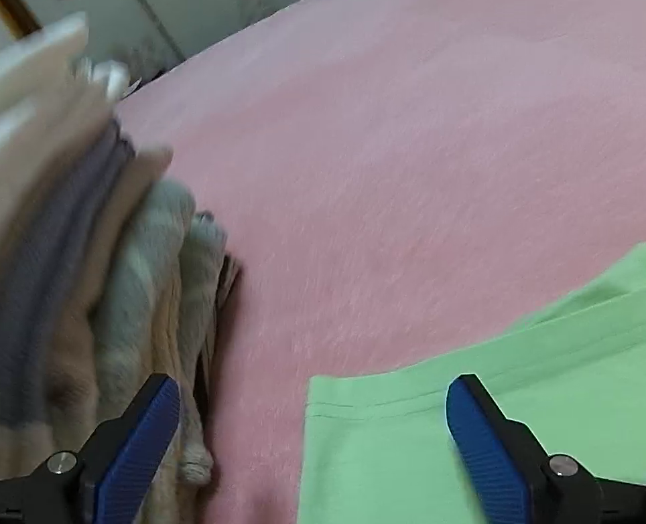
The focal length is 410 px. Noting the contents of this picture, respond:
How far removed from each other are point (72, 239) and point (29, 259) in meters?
0.020

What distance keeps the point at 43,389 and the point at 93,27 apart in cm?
218.6

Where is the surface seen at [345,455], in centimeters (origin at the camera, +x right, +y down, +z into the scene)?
(0.8, 6.5, 12.9)

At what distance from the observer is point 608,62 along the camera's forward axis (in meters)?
0.203

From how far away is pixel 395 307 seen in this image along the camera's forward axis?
6.50 inches

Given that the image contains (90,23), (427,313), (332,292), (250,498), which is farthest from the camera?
(90,23)

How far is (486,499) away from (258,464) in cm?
9.1

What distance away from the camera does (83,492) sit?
58mm

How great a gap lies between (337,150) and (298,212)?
6.1 centimetres

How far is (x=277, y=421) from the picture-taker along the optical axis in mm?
153

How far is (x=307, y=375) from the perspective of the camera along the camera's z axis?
0.162m

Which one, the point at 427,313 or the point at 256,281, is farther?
the point at 256,281

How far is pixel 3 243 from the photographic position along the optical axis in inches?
4.04

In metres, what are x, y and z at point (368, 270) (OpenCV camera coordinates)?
(0.020, 0.004, 0.186)

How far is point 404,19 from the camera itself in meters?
0.435

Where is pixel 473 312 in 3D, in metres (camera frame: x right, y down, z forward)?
(0.056, 0.019, 0.145)

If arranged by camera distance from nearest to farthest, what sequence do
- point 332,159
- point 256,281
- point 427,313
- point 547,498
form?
point 547,498 < point 427,313 < point 256,281 < point 332,159

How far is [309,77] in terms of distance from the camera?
1.377ft

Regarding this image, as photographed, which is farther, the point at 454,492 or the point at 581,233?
the point at 581,233

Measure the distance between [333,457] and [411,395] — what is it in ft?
0.112

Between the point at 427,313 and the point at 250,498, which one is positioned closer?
the point at 250,498

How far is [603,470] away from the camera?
0.083 m

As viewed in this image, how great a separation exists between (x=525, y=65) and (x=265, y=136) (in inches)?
8.89
